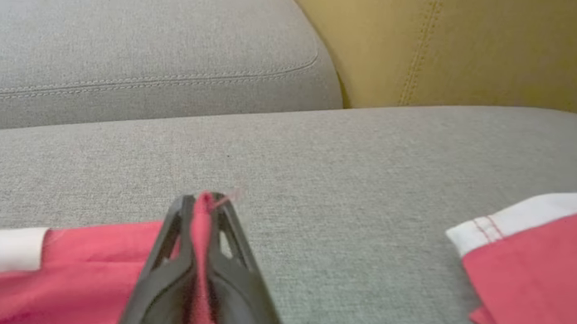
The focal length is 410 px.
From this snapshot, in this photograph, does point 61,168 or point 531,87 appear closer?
point 61,168

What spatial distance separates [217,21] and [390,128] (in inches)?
10.61

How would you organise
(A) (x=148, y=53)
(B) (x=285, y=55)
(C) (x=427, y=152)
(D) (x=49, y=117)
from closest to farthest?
(C) (x=427, y=152) → (D) (x=49, y=117) → (A) (x=148, y=53) → (B) (x=285, y=55)

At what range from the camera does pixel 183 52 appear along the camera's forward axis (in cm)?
41.8

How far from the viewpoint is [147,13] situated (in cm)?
46.3

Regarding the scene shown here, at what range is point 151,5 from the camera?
48.3 centimetres

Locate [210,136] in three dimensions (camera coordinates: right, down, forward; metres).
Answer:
(-0.050, -0.017, 0.263)

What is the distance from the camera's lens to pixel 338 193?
8.58 inches

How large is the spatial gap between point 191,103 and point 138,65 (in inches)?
2.66

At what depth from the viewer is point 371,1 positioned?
1.463 ft

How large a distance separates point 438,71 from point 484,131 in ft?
0.432

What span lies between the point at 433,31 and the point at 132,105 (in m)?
0.288

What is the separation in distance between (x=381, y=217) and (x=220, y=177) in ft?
0.270

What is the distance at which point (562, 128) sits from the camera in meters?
0.333

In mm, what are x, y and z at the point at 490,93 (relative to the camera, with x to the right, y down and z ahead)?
(185, -64, 432)

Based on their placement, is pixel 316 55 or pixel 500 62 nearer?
pixel 500 62

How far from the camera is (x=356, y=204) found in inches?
8.37

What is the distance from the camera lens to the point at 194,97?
16.05 inches

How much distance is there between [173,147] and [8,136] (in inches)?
4.89

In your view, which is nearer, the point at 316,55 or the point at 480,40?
the point at 480,40

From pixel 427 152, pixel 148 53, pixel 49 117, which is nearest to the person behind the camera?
pixel 427 152

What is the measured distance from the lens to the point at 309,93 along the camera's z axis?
0.455 metres

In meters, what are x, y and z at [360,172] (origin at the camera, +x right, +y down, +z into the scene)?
(0.038, 0.006, 0.237)
